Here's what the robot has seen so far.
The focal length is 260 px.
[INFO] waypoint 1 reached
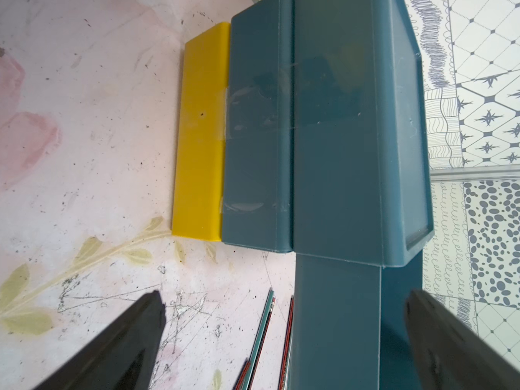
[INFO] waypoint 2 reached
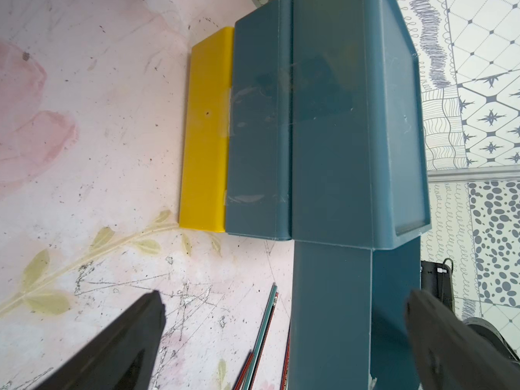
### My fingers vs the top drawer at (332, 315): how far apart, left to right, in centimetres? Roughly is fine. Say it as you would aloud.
three centimetres to the right

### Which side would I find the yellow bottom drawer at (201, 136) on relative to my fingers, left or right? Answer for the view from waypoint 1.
left

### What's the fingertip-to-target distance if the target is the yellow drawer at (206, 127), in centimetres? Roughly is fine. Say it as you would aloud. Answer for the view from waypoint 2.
twenty-one centimetres

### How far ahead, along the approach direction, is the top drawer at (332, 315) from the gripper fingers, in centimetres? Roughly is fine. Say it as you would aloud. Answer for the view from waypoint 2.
five centimetres

